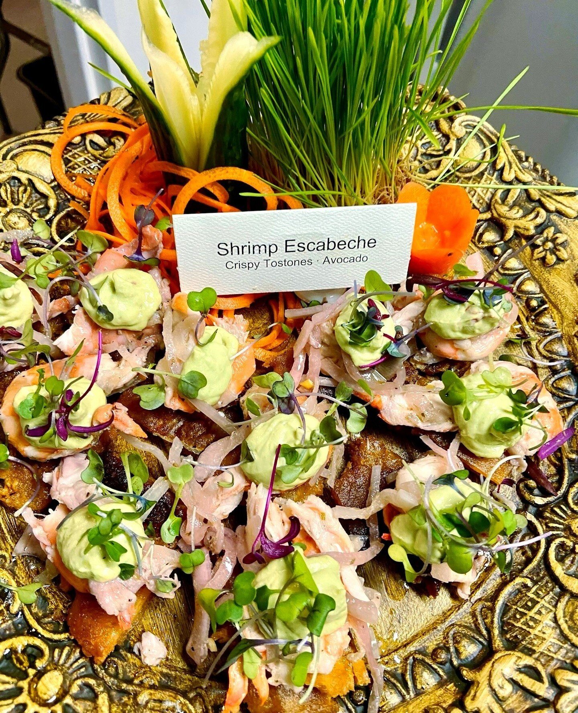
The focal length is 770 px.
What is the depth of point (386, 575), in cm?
26.0
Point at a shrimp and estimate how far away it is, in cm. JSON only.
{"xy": [413, 498], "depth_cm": 24.6}
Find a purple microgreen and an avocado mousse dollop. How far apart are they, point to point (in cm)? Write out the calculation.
Purple microgreen: pixel (261, 535), depth ≈ 23.4 cm
Avocado mousse dollop: pixel (488, 410), depth ≈ 25.3 cm
Difference in the image plane ≈ 8.3 cm
Depth difference = 25.3 − 23.4 = 1.9 cm
Distance = √(difference in the image plane² + depth difference²) = √(8.3² + 1.9²) = 8.5 cm
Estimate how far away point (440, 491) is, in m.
0.245
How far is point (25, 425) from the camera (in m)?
0.248
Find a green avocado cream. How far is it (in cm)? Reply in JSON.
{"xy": [322, 581], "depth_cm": 22.8}
